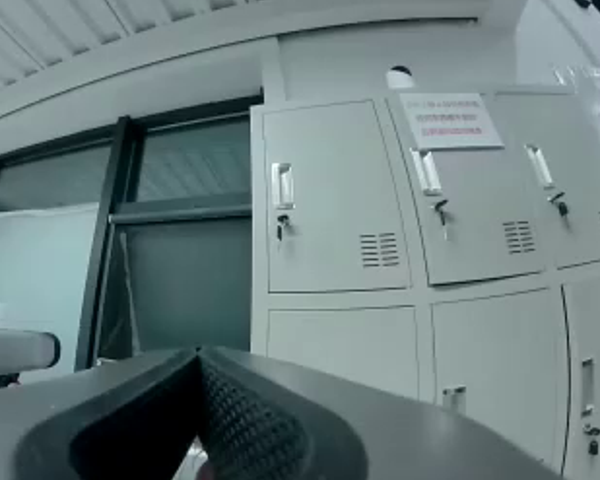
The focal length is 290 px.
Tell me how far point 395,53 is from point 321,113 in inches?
38.83

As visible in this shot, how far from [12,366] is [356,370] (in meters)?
0.499

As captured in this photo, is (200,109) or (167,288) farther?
(200,109)

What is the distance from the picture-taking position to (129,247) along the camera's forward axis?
142.1 centimetres

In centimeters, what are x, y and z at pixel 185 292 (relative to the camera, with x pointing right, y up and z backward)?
(-56.1, -27.5, -139.1)

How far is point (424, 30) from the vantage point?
133.2 cm

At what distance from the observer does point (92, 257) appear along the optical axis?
4.150 feet

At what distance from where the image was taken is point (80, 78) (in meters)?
1.264

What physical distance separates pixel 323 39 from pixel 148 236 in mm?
1390

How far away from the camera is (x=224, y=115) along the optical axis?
166.2cm

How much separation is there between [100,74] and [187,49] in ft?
1.874

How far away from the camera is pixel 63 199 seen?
1597 millimetres

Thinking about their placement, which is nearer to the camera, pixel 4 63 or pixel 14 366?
pixel 14 366

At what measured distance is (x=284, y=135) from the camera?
64.5 cm

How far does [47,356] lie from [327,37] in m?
1.656

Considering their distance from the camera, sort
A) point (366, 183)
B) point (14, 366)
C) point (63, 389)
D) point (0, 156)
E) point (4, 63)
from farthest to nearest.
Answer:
point (0, 156) > point (4, 63) > point (366, 183) > point (14, 366) > point (63, 389)

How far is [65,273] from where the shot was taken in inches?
53.64

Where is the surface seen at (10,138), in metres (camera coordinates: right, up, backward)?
(-2.246, 0.794, -1.494)

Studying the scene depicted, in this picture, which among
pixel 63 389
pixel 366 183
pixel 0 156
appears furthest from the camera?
pixel 0 156

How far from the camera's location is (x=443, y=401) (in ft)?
1.614

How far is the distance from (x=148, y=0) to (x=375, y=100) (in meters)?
1.406

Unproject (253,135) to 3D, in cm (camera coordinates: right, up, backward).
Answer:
(-10.0, 24.3, -65.0)

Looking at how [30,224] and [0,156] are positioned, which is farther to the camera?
[0,156]
